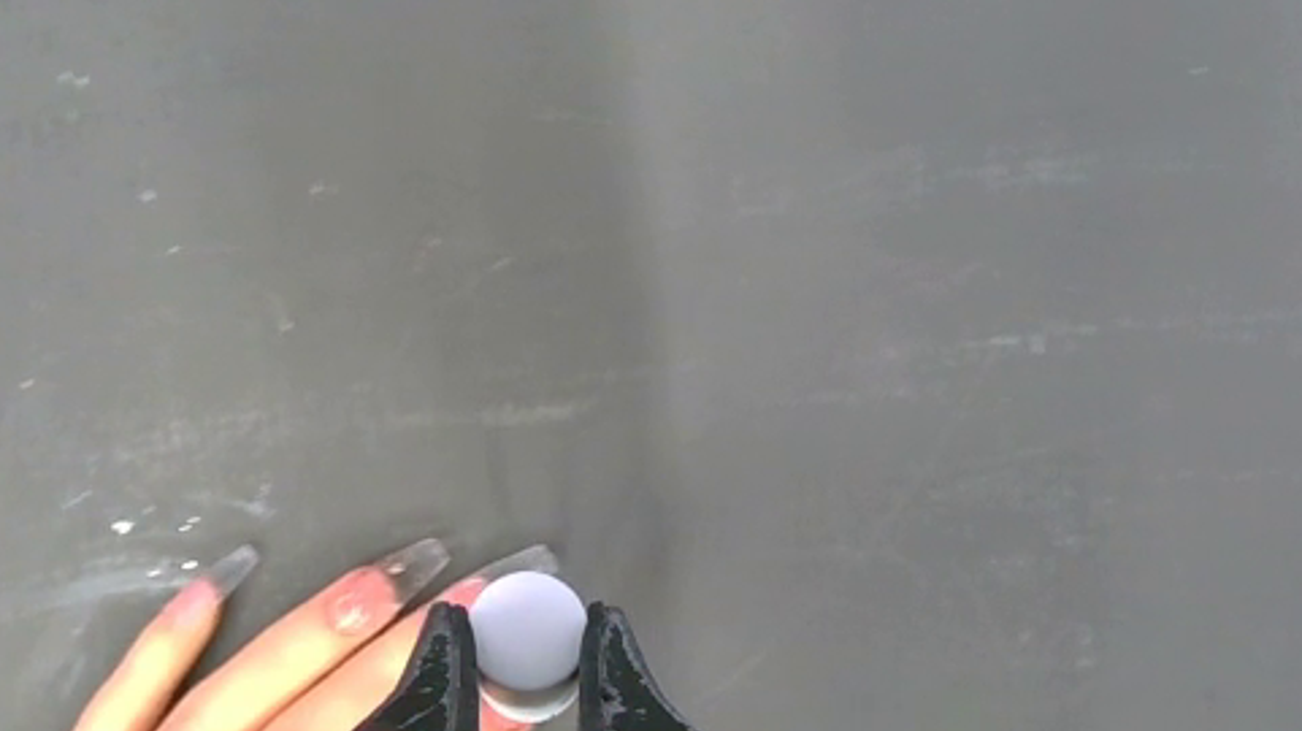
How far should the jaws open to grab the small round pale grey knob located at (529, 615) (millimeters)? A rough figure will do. ~13 millimetres
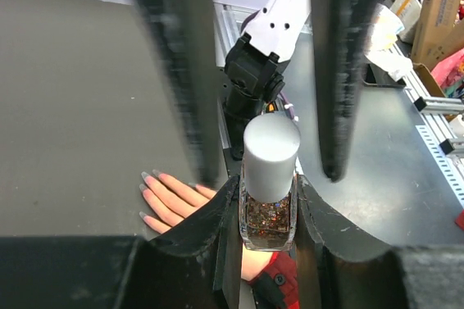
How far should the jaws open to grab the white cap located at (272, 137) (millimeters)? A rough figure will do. ~16 millimetres
